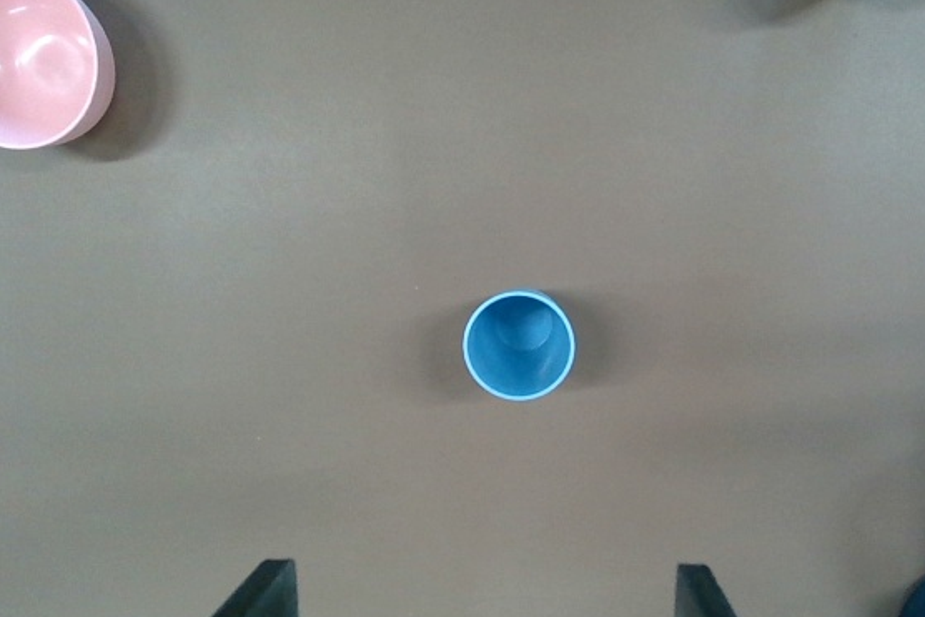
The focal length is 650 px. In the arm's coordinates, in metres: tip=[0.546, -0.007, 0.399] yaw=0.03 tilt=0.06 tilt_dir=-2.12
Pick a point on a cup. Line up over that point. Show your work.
Cup: at (518, 335)
Going straight down, the gripper lands at: (532, 338)
Error right in the image ≈ -0.012 m
Error up in the image ≈ 0.002 m
Image right, in the arm's axes = (cos(yaw), sin(yaw)) = (cos(0.03), sin(0.03)) = (1.000, 0.030)
Image up, in the arm's axes = (-sin(yaw), cos(yaw)) = (-0.030, 1.000)
Move = error right * image right + error up * image up = -0.012 * (1.000, 0.030) + 0.002 * (-0.030, 1.000) = (-0.012, 0.002) m
Goal = tip + move = (0.546, -0.007) + (-0.012, 0.002) = (0.534, -0.005) m
Distance to move = sqrt((-0.012)^2 + 0.002^2) = 0.012 m
Lined up before moving (within 0.02 m)? 0.012 < 0.02, so yes
